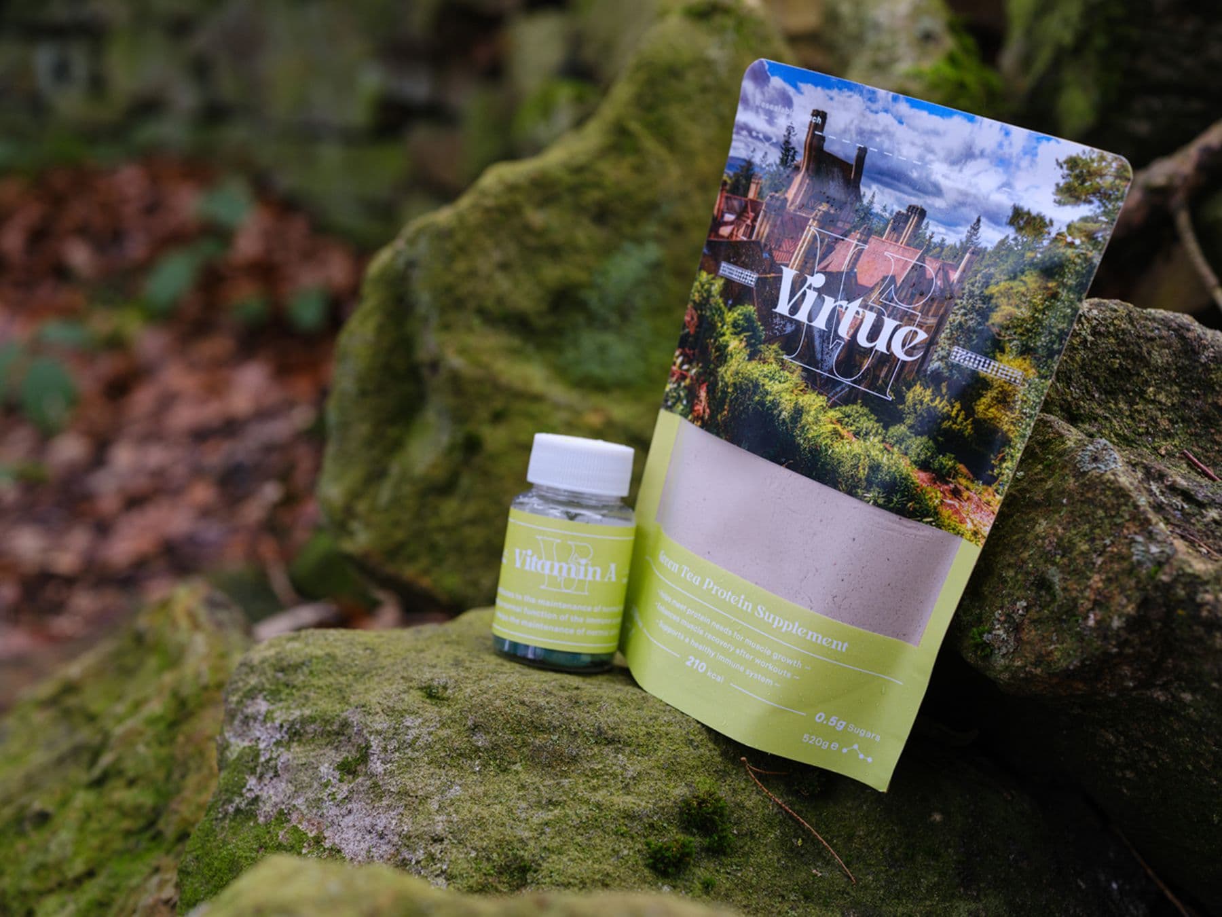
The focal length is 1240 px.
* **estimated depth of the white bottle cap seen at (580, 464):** 50.3 centimetres
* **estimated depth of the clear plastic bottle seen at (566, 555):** 49.2 centimetres
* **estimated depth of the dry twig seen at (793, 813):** 46.6 centimetres
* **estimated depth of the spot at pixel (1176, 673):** 40.6 centimetres
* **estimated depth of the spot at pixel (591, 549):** 49.3 centimetres
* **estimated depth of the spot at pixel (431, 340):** 65.8 centimetres
